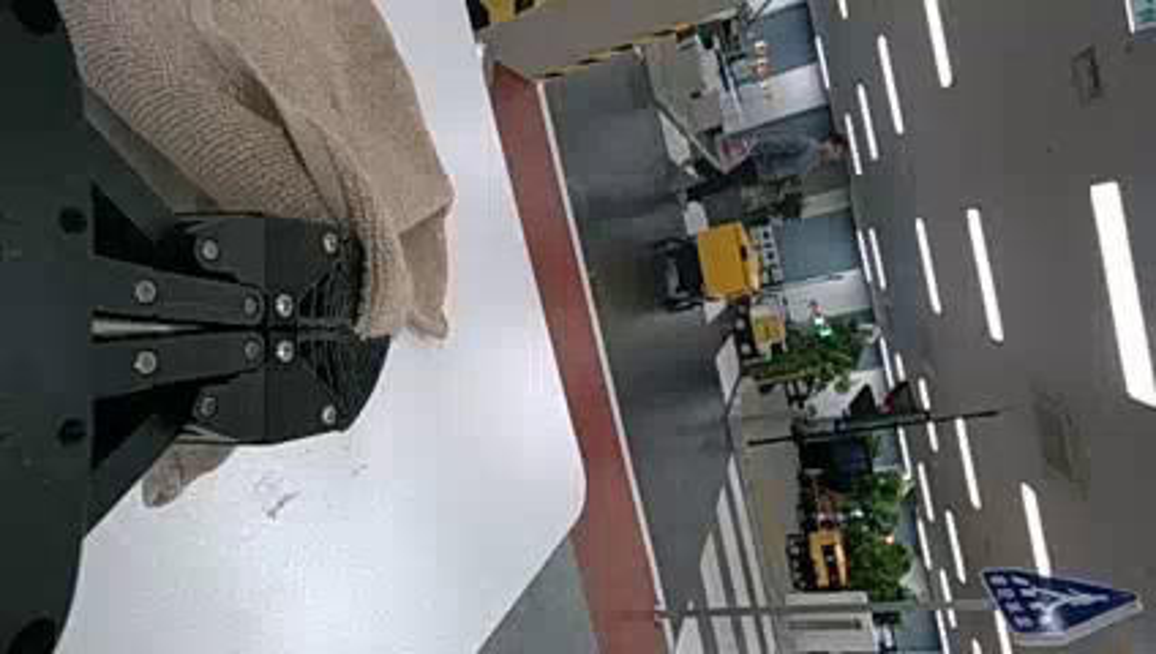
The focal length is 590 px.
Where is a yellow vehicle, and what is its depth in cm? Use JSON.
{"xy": [712, 262], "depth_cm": 468.7}
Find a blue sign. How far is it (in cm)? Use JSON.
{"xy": [1056, 609], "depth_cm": 237.5}
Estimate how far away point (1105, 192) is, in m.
3.207
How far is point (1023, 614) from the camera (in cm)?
239.3
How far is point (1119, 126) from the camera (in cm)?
302.7
